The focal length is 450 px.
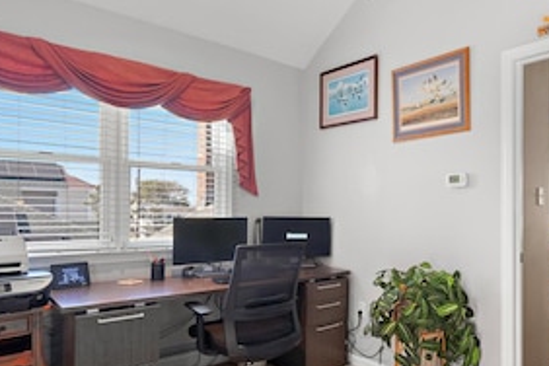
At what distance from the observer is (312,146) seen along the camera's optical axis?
3.97 metres

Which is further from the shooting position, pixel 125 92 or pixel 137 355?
pixel 125 92

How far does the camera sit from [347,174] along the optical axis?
11.8 ft

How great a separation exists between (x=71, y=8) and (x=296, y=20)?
4.95 ft

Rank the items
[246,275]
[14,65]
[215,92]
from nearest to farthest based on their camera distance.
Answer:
[246,275]
[14,65]
[215,92]

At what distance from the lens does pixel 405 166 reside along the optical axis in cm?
307

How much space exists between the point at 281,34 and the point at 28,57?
5.62ft

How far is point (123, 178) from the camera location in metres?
3.38

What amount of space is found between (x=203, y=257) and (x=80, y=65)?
1414 millimetres

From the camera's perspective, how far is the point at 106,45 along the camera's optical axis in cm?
333

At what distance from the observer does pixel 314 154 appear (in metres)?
3.95

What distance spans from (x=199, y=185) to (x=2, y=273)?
1.46 m

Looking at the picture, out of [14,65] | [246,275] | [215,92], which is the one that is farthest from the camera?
[215,92]

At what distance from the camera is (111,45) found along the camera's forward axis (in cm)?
335

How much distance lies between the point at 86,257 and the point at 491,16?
292cm

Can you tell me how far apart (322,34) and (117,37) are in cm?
152

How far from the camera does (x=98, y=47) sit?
331 centimetres

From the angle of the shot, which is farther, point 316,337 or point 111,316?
point 316,337

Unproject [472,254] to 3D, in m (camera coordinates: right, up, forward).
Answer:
(1.24, -0.45, 2.57)

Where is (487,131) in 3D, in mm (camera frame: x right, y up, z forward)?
(1292, 301, 2523)

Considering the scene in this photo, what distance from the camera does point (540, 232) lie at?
9.36 feet

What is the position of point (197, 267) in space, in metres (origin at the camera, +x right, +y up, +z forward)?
(-0.51, -0.66, 3.48)

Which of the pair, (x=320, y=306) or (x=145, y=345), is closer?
(x=145, y=345)
